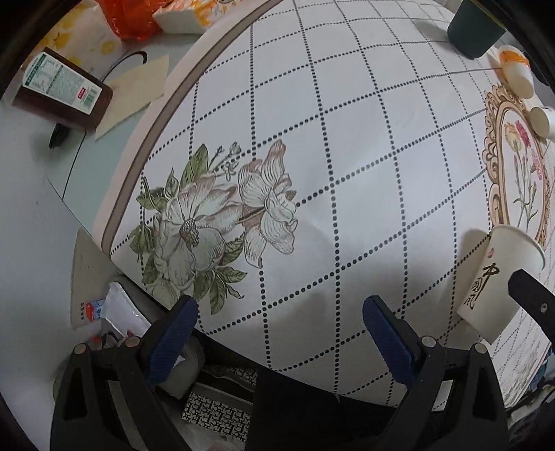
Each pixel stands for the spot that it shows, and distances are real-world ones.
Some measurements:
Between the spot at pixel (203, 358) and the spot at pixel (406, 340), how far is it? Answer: Approximately 60.9 centimetres.
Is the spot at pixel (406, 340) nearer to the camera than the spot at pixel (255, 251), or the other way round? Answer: The spot at pixel (406, 340).
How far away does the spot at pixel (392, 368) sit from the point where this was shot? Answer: Approximately 7.0 centimetres.
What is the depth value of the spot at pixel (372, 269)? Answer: Approximately 15.0 centimetres.
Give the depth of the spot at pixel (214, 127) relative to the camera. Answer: Approximately 16.3 centimetres.
